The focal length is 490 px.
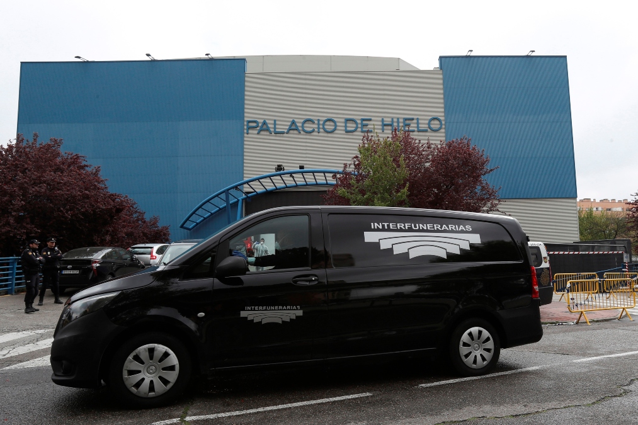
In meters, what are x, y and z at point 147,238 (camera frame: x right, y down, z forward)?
(-10.14, 1.52, 28.86)

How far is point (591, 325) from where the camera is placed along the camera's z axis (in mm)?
10492

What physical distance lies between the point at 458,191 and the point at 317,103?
1776 cm

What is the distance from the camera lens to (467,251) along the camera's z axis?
5.62 meters

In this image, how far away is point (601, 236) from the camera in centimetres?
7194

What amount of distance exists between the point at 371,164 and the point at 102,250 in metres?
8.89

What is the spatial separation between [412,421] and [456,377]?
1.62 m

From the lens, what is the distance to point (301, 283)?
190 inches

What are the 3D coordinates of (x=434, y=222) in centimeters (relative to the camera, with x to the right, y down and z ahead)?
(132, 12, 560)

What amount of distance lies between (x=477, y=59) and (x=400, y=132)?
1607 centimetres

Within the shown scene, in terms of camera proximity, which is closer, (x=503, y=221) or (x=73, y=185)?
(x=503, y=221)

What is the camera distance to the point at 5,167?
18062mm

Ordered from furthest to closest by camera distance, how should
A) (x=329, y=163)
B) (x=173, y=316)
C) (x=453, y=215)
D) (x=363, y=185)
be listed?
(x=329, y=163)
(x=363, y=185)
(x=453, y=215)
(x=173, y=316)

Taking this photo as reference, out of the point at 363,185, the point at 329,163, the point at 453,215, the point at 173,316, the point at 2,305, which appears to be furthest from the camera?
the point at 329,163

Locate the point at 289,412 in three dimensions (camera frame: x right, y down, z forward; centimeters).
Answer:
(-26, 175, 428)

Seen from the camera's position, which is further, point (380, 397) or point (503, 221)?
point (503, 221)

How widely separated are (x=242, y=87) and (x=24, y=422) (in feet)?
97.2

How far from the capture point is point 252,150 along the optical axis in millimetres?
31484

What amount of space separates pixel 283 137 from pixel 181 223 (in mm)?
8454

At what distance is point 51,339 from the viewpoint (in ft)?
27.0

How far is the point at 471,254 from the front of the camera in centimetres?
563

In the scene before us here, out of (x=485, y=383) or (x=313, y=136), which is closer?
(x=485, y=383)

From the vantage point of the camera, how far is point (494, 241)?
580 cm
